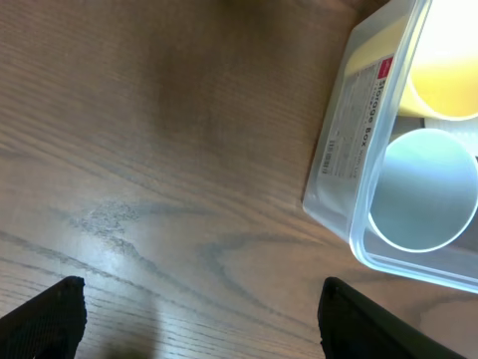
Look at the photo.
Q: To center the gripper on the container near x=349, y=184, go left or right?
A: right
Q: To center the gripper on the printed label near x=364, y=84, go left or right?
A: right
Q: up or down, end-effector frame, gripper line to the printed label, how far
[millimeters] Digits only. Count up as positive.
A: 35
